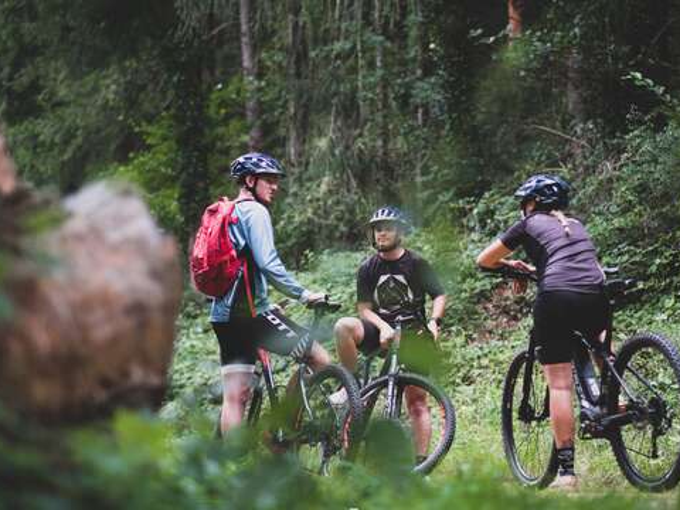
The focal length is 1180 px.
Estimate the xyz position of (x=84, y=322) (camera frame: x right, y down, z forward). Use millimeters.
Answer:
(-572, 151, 2652)

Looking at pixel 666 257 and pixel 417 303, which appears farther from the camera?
pixel 666 257

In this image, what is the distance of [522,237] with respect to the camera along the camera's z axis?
6.98m

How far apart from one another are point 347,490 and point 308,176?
55.6ft

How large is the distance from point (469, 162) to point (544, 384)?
380 inches

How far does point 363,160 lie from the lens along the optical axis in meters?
20.4

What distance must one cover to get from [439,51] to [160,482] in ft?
51.0

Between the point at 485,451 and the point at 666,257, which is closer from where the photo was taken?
the point at 485,451

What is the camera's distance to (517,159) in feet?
53.9

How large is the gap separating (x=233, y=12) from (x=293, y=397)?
1968 centimetres

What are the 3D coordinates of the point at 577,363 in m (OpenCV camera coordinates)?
(1.39, 0.63, 6.89)

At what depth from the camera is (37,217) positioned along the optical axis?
8.21 ft

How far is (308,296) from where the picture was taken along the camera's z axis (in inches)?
282

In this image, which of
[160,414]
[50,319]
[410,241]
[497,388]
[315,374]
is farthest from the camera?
[410,241]

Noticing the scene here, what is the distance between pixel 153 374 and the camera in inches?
118

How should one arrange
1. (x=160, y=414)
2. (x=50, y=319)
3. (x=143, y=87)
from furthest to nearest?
(x=143, y=87) > (x=160, y=414) > (x=50, y=319)

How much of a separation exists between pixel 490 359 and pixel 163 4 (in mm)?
12135

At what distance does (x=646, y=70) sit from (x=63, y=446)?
1351cm

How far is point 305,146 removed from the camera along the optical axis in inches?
839

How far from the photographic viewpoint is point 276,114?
21672 millimetres

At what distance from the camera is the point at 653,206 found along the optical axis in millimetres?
12882

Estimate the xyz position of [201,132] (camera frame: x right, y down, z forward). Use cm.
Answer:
(-252, -223, 2158)

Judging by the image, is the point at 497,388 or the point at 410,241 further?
the point at 410,241
